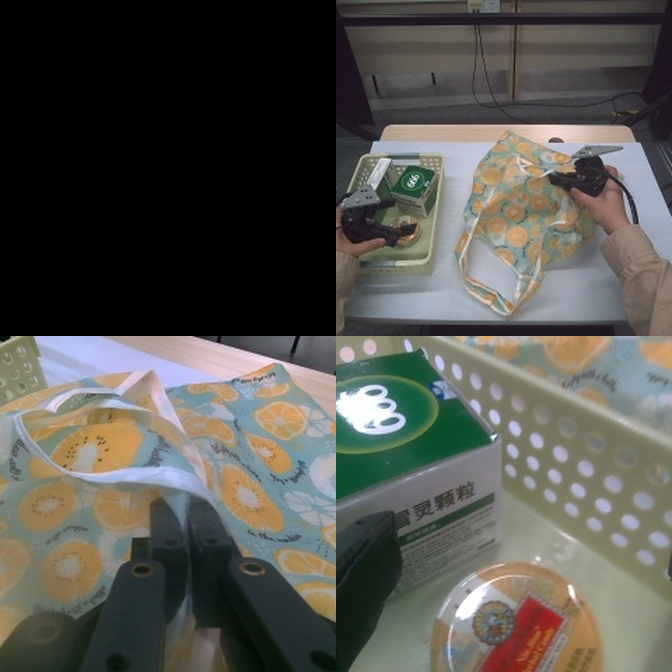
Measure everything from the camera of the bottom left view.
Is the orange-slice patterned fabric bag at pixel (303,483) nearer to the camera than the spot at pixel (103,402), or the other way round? The closer one is the spot at pixel (103,402).
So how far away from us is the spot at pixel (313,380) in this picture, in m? Roughly 0.357 m from the viewpoint.
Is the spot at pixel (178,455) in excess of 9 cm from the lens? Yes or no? yes
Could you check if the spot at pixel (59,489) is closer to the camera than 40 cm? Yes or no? yes
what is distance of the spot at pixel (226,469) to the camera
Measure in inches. Depth: 9.2 in.
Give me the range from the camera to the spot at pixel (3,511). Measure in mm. Its depth is about 175 mm.
